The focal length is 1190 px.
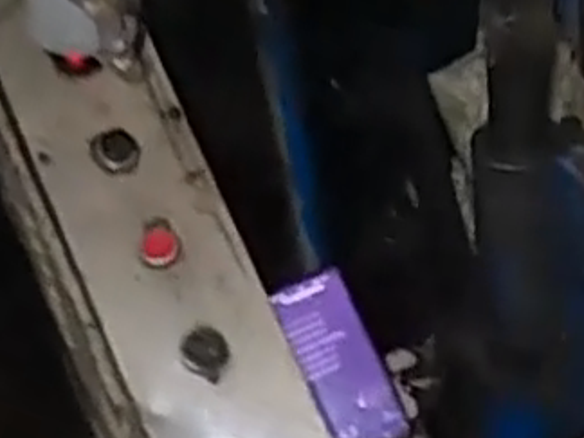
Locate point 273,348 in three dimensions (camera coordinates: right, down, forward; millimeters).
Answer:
(-14, 101, 939)

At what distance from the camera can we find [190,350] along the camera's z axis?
3.043 feet

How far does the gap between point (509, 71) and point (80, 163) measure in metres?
0.35

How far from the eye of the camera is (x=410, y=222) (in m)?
1.21

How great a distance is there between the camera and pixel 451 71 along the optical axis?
1029 millimetres

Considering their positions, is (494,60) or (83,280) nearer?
(494,60)

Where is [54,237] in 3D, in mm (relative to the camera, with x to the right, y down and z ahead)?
(-187, 14, 979)

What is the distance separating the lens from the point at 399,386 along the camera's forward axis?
1029 millimetres

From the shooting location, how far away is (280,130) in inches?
38.26

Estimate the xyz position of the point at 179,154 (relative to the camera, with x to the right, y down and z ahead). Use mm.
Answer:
(-90, -53, 983)

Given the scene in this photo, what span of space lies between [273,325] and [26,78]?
280mm

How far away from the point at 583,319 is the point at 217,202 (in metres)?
0.33

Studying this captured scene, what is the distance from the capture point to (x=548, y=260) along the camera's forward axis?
0.95m

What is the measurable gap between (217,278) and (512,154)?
0.25 m

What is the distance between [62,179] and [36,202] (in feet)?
0.13

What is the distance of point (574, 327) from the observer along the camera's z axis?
39.63 inches

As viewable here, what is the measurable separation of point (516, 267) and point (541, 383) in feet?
0.46

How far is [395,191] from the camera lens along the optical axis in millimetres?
1174

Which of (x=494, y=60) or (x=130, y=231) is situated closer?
(x=494, y=60)

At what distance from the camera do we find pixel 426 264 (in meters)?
1.25
